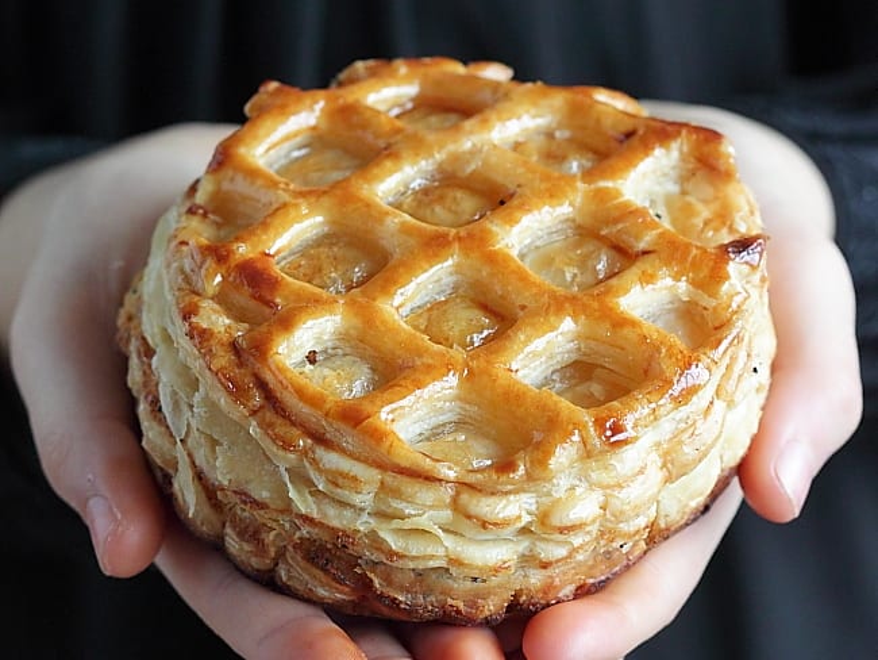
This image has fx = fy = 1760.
Please report the distance between the lens and the round puff pastry seen at (450, 340). Round it. 0.33 meters
the round puff pastry seen at (450, 340) how wide
Round it. 0.12 meters
